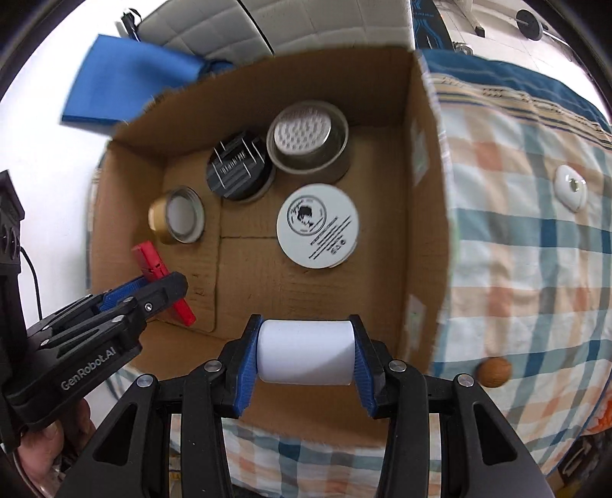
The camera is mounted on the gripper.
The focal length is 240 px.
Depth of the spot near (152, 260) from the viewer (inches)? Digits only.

5.5

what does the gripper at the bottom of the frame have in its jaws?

It's holding a plain white cylinder.

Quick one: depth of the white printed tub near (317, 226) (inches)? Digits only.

7.2

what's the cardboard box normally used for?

storing or shipping items

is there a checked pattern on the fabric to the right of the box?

Yes, the fabric has a checked pattern.

